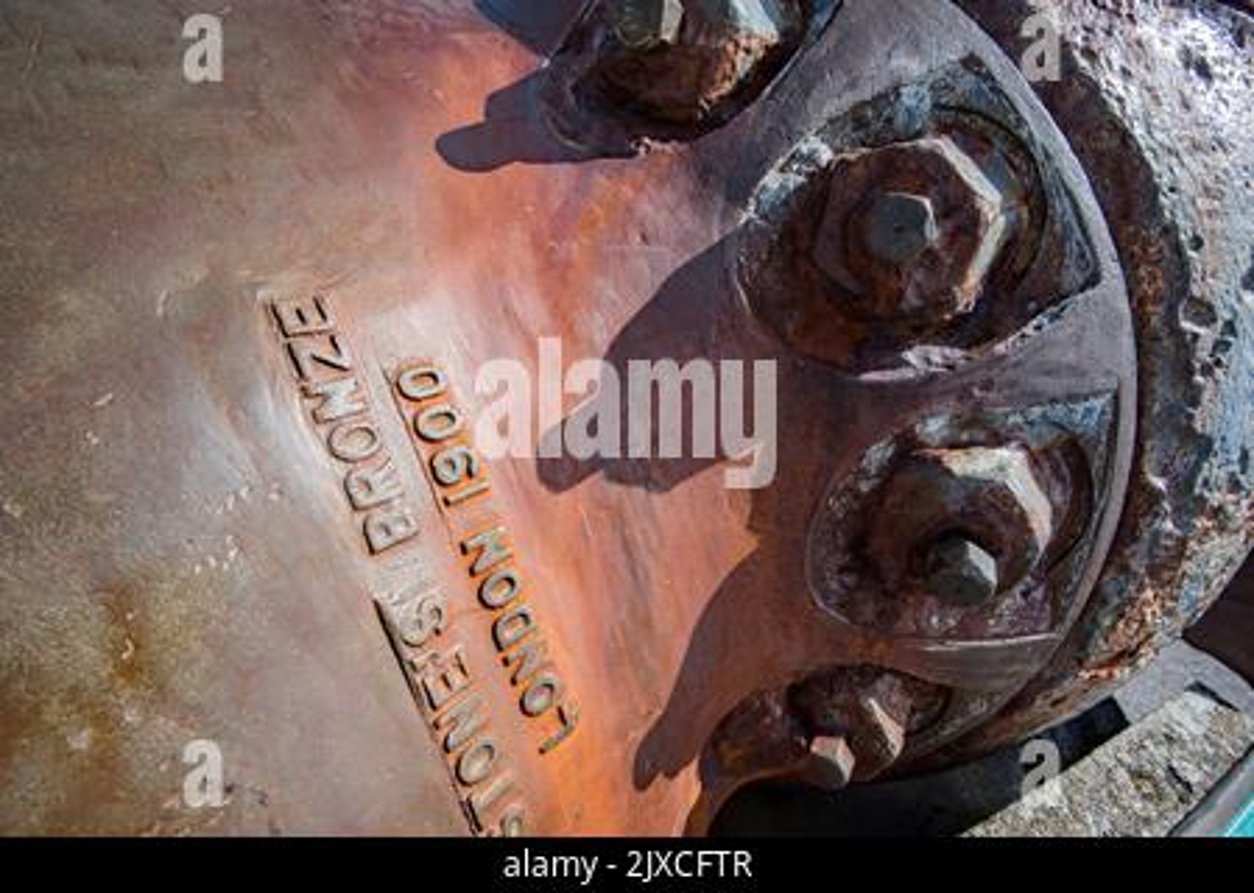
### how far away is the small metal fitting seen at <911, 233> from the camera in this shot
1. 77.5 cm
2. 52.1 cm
1

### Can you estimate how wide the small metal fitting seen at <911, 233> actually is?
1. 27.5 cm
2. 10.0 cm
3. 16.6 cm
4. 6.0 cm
2

